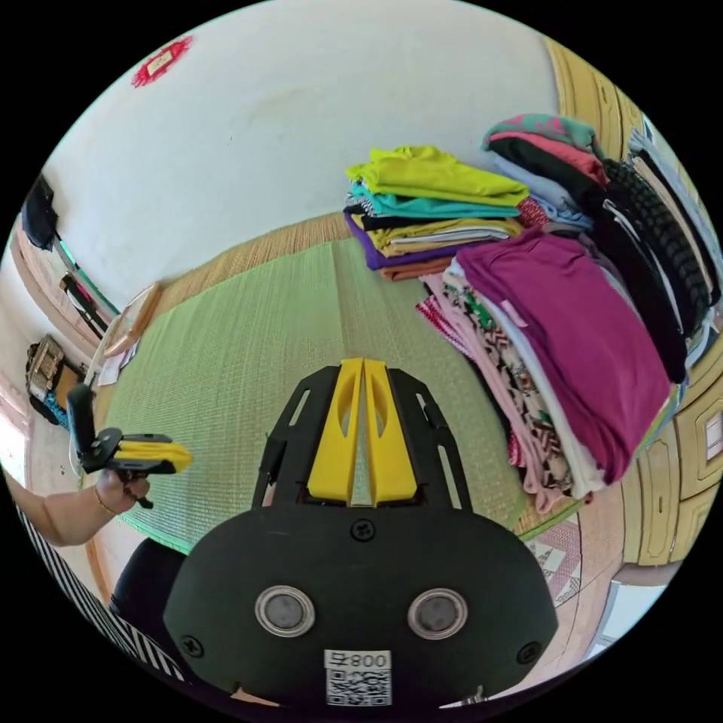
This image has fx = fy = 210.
The surface at (486,398) and the surface at (299,235) are 93 centimeters apart.
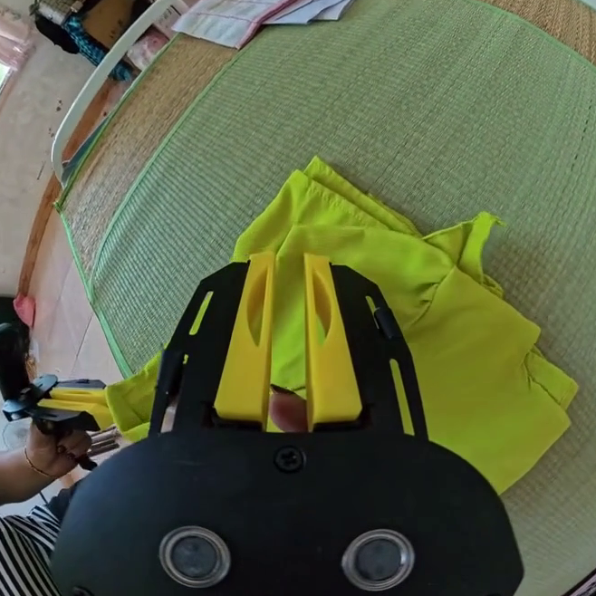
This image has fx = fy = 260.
The surface at (187,85) and the surface at (225,129) are 20 centimeters apart.
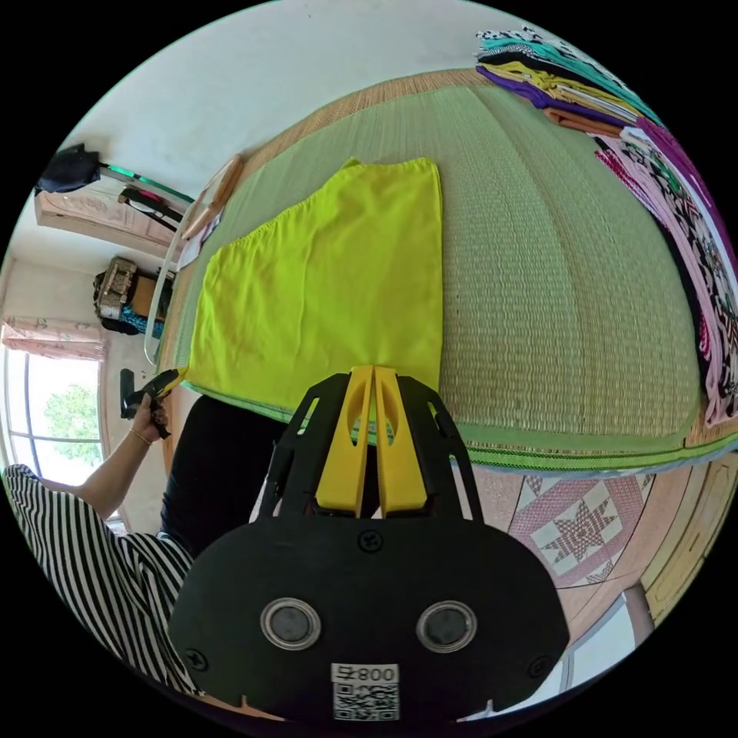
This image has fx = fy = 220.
The surface at (270,381) and the surface at (497,234) are 37 centimeters apart.
